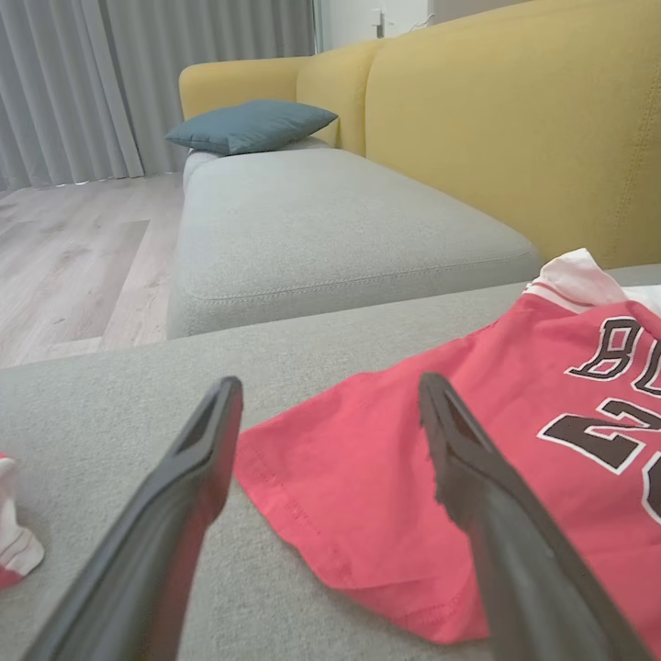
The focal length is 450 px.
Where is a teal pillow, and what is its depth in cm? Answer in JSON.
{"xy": [250, 125], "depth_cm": 154.7}
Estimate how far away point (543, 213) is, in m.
0.713
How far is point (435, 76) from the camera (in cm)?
100.1
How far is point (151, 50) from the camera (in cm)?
304.8
